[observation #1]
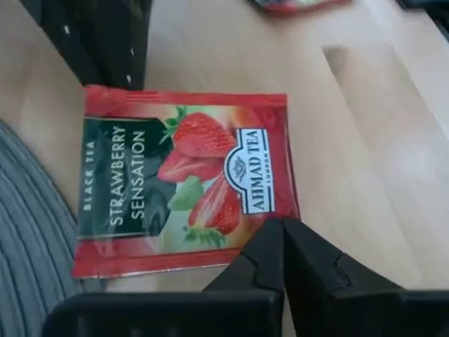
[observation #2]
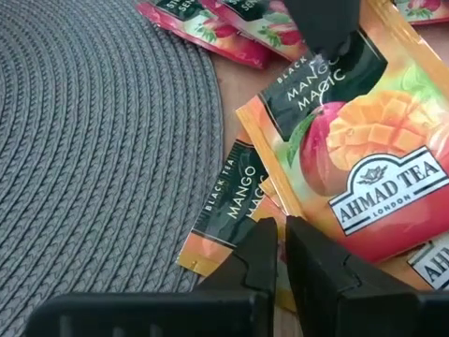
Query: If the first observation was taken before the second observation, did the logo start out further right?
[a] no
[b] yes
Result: a
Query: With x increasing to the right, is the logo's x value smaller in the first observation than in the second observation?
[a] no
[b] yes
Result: b
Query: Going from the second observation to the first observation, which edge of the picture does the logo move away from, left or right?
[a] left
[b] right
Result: b
